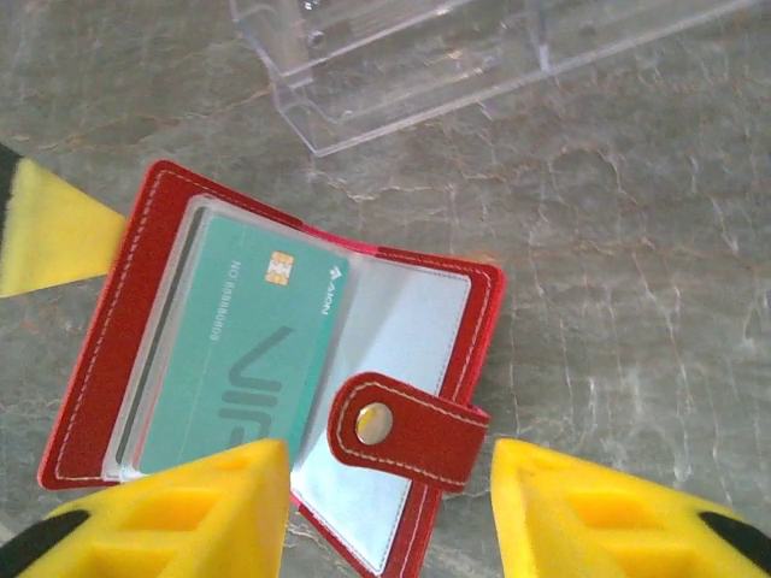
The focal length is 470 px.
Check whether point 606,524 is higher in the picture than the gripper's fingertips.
No.
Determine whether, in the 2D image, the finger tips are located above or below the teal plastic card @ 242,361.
Below.
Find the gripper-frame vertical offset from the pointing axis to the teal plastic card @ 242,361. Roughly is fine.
Down: 2 cm.
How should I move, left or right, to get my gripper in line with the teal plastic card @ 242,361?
Left.
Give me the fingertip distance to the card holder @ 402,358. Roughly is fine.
About 7 cm.
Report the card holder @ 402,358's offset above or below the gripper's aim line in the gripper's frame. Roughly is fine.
Down: 2 cm.
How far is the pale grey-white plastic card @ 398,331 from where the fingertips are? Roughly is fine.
About 7 cm.
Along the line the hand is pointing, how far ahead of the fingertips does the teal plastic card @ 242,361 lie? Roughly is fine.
About 7 cm.
